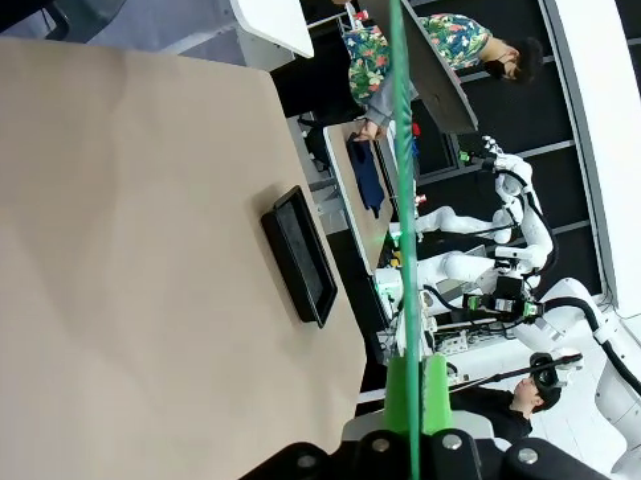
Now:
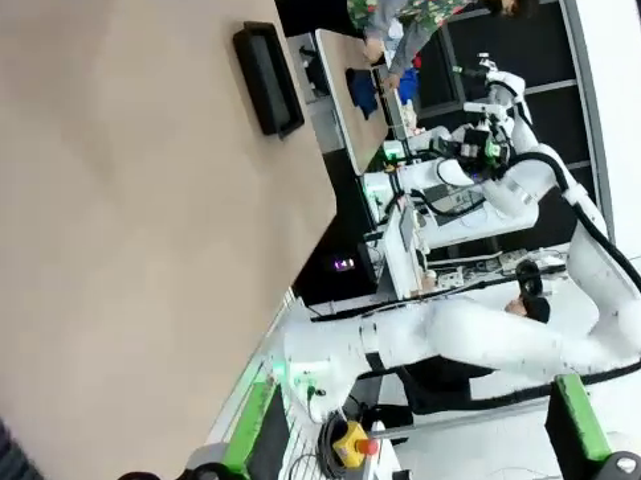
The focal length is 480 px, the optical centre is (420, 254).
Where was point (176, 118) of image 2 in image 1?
[226, 364]
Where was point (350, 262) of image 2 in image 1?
hidden
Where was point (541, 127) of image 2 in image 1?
[540, 192]
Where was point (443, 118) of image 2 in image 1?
[443, 188]
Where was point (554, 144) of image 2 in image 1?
[553, 206]
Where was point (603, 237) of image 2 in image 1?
[632, 375]
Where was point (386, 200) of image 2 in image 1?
[398, 296]
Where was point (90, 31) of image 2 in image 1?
[123, 315]
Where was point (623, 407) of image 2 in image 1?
hidden
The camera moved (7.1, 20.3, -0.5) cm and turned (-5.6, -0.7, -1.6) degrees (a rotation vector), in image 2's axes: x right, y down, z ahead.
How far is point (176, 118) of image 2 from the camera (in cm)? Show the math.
Match in image 1: (226, 364)
Lens distortion: too large to triangulate
Depth: about 44.9 cm
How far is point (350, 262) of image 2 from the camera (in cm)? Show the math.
Match in image 1: hidden, so can't triangulate
Depth: about 259.5 cm
